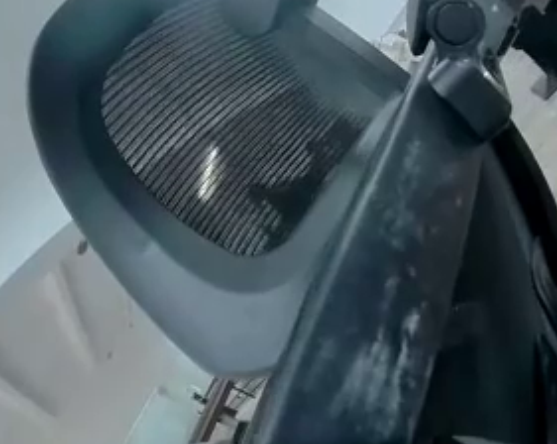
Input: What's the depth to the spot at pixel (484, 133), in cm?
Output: It's about 15.2 cm away.
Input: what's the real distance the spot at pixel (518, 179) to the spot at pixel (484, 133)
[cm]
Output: Roughly 19.5 cm in a straight line.
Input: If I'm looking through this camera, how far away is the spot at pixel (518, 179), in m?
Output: It's about 0.278 m away.
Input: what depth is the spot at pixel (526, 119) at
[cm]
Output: Approximately 189.9 cm.
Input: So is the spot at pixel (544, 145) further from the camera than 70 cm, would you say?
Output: Yes.
